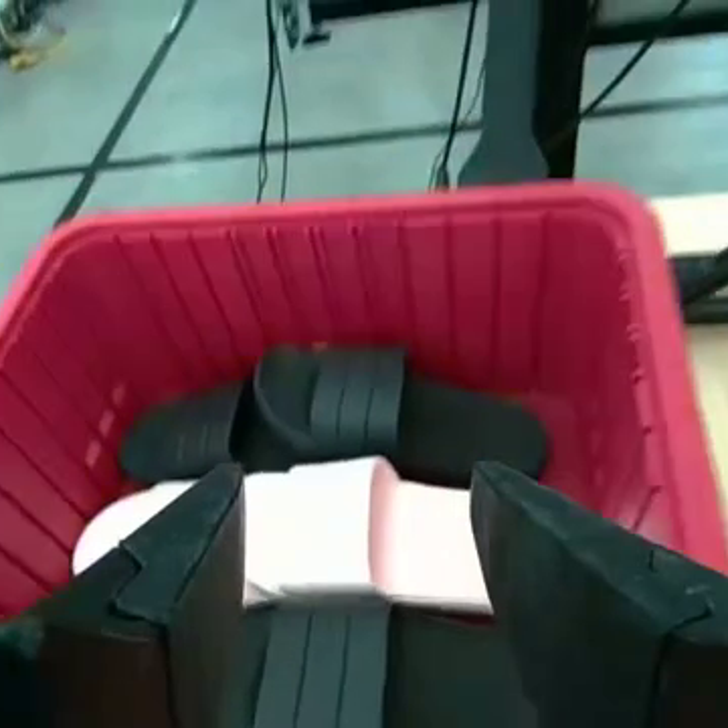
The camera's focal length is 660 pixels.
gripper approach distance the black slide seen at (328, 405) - 15 inches
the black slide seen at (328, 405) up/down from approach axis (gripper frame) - 6 inches down
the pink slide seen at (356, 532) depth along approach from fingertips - 11 inches
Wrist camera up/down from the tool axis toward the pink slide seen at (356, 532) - down
